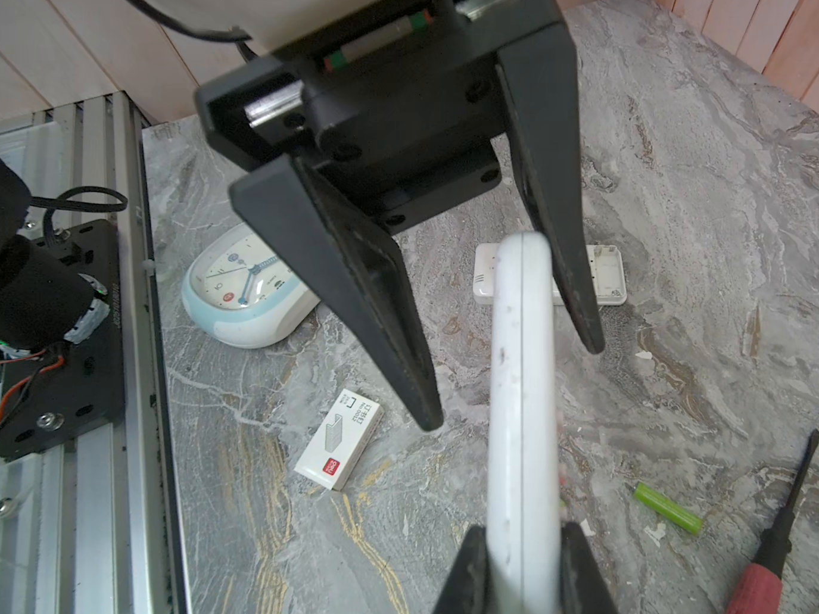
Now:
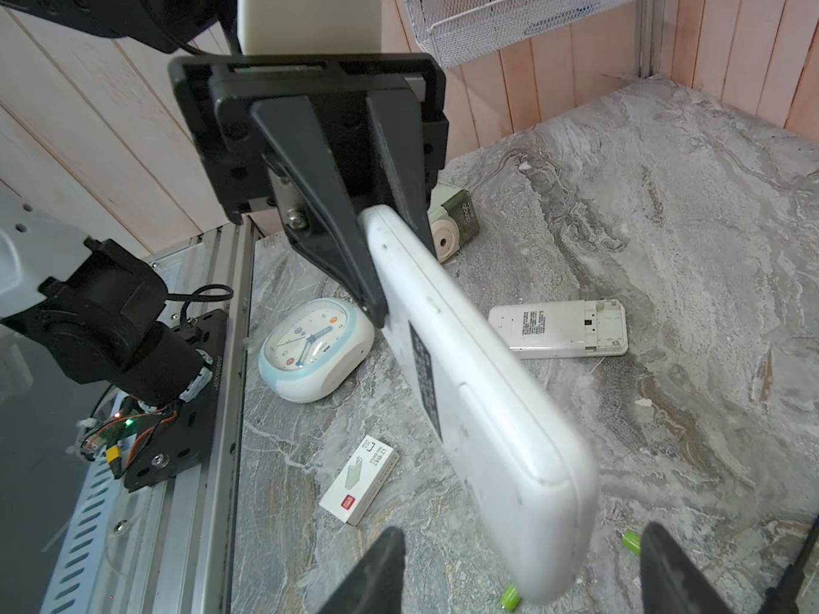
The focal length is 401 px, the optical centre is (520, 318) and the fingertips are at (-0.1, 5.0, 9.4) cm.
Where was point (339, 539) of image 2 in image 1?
[322, 506]
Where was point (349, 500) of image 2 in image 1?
[333, 464]
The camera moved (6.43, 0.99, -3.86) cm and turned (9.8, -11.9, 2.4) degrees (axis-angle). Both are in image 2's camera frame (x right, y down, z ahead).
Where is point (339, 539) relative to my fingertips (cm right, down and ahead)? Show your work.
Match in image 1: (322, 506)
Lens distortion: small
With the camera's turn undone = (322, 506) rotated by (-9.8, 11.9, -2.4) degrees = (413, 586)
Shift in x = 413 - 339 = 74 px
Pixels from centre = 413 - 520 = -107 px
Depth = (focal length * move right - pixels from centre * move ahead) / shift = (401 * 6.43 - (-107) * (-3.86)) / 74 = (2578.43 - 413.02) / 74 = 2165.41 / 74 = 29.3 cm
Right of the camera ~ -13.2 cm
Down from the camera ~ 15.2 cm
From the fingertips = (right, down, depth) - fingertips = (-13.2, 15.2, 29.3) - (-0.1, 5.0, 9.4) = (-13.1, 10.2, 19.9) cm
Would closing now pinch that exact spot? no
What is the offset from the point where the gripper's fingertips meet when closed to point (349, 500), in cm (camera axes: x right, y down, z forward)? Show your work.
Match in image 1: (333, 464)
Lens distortion: small
With the camera's turn undone = (333, 464) rotated by (-9.8, 11.9, -2.4) degrees = (424, 540)
Shift in x = 424 - 349 = 75 px
Pixels from centre = 424 - 520 = -96 px
Depth = (focal length * move right - pixels from centre * move ahead) / shift = (401 * 6.43 - (-96) * (-3.86)) / 75 = (2578.43 - 370.56) / 75 = 2207.87 / 75 = 29.4 cm
Right of the camera ~ -12.5 cm
Down from the camera ~ 12.6 cm
From the fingertips = (right, down, depth) - fingertips = (-12.5, 12.6, 29.4) - (-0.1, 5.0, 9.4) = (-12.4, 7.6, 20.0) cm
Would closing now pinch that exact spot? no
